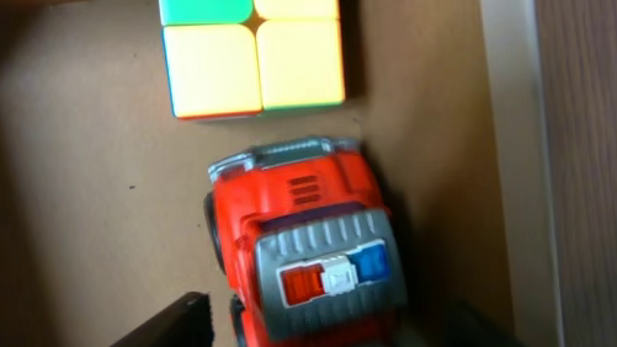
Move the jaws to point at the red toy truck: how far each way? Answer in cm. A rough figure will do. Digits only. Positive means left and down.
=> 0, -1
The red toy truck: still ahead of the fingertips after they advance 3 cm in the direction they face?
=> Nope
